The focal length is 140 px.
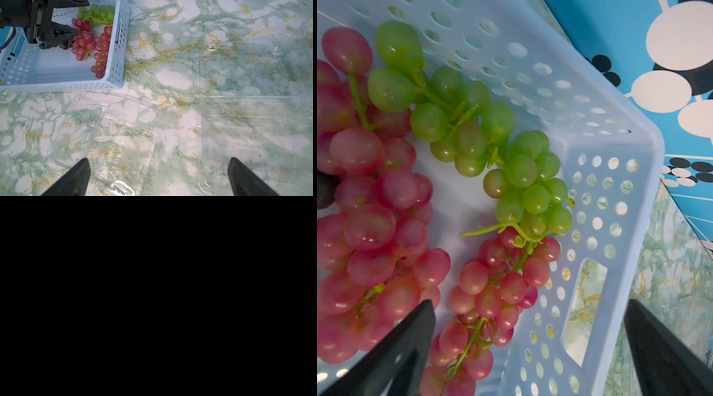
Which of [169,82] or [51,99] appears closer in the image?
[169,82]

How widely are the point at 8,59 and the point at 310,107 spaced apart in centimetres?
69.2

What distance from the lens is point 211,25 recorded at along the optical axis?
0.335 m

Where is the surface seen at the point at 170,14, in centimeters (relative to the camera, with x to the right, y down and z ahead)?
(3.8, -21.2, 36.8)

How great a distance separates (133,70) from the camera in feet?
1.160

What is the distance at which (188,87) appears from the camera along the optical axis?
313mm

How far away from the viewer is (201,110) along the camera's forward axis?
0.297 meters

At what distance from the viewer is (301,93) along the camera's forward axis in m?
0.266

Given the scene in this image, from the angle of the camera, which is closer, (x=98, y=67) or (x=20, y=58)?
(x=98, y=67)

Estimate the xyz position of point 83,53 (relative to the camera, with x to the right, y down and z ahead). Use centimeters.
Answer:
(-19.8, -11.5, 37.6)

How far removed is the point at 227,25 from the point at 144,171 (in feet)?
1.171

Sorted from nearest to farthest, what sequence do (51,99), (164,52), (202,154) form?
(202,154) → (164,52) → (51,99)

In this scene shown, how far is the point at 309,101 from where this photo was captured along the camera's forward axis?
0.856ft

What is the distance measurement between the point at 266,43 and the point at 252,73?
73 mm

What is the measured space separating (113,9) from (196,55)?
257 mm

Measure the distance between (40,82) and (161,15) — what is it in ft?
1.307

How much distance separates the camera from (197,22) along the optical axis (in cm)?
34.5

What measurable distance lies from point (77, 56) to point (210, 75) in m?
0.345

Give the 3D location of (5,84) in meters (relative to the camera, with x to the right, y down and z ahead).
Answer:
(-0.391, -0.033, 0.361)

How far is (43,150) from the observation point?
35.9 centimetres

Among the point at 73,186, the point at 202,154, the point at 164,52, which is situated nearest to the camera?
the point at 73,186

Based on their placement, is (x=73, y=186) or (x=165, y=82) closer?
(x=73, y=186)

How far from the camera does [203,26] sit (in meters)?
0.340
